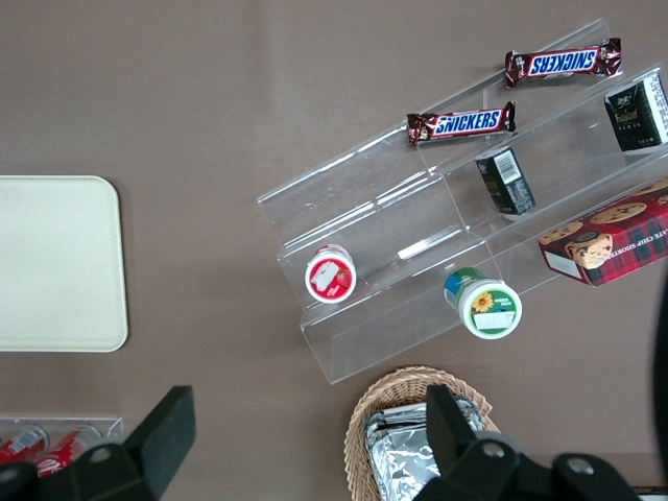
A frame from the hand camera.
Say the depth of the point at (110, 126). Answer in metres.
0.560 metres

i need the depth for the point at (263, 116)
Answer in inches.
21.7 inches

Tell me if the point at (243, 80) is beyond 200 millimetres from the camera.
yes

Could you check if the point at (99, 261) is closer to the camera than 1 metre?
yes

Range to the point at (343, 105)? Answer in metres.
0.547 metres

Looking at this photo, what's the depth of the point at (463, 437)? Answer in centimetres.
10.8 centimetres

